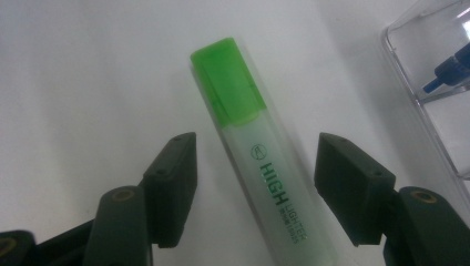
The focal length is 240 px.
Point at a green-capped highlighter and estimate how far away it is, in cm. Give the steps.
Pixel: (297, 239)
Endpoints: (238, 168), (285, 148)
Apparent size = sqrt((285 - 238)^2 + (168 - 148)^2) = 51 px
Actual size: about 2.4 cm
Distance from the camera = focal length * actual size / apparent size = 240 * 2.4 / 51 = 11.3 cm
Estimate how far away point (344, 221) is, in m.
0.079
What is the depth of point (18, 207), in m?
0.121
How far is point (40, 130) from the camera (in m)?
0.125
